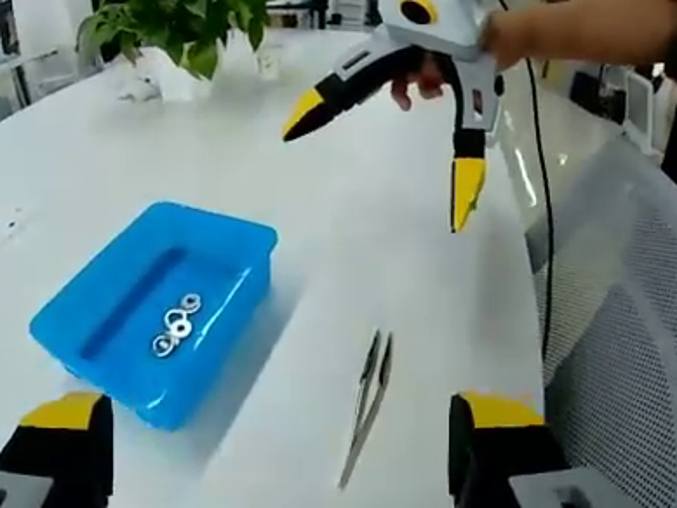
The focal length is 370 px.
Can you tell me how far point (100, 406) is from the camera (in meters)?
0.084

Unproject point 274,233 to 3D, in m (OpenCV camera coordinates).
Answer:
(-0.049, -0.015, 0.277)

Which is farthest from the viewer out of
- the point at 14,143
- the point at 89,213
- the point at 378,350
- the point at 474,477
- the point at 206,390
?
the point at 14,143

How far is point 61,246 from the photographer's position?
12.26 inches

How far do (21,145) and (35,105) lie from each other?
14.49 inches

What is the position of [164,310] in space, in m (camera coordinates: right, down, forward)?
(-0.138, 0.047, 0.269)

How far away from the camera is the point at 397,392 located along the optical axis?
241mm

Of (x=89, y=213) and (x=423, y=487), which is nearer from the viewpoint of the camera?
(x=423, y=487)

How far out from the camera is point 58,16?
1793 millimetres

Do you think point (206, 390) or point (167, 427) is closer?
point (167, 427)

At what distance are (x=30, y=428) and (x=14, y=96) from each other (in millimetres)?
3695

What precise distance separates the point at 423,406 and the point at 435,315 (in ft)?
0.275

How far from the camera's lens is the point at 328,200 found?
40.9 cm

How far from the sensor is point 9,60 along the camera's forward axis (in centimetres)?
175.8

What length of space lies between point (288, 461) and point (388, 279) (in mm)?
179

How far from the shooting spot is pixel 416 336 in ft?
0.914

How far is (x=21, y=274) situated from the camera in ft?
0.892

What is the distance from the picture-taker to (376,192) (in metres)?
0.430

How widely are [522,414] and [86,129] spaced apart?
75.8 centimetres

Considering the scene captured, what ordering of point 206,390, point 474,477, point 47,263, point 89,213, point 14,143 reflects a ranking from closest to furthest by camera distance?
point 474,477, point 206,390, point 47,263, point 89,213, point 14,143

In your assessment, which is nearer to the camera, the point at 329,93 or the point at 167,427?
the point at 167,427

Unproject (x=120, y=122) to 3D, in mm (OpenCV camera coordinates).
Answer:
(-402, -248, 570)

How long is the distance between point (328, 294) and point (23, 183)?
1.618 ft
